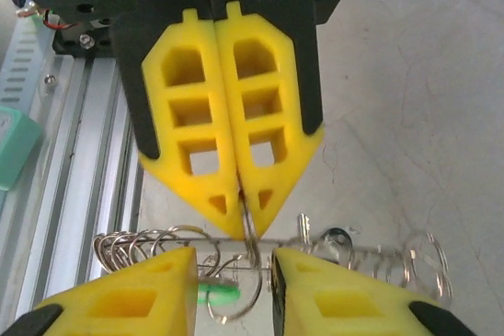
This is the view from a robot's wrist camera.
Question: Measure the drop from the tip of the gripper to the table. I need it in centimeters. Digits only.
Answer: 18.3

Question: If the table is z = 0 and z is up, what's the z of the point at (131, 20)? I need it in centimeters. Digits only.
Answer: 21.1

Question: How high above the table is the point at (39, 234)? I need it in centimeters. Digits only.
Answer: 0.0

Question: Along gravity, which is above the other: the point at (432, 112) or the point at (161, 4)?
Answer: point at (161, 4)

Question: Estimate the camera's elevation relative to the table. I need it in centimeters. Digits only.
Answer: 28.2

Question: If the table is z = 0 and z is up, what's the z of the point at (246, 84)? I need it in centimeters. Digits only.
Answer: 20.1

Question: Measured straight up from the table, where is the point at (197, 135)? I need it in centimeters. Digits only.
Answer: 19.5

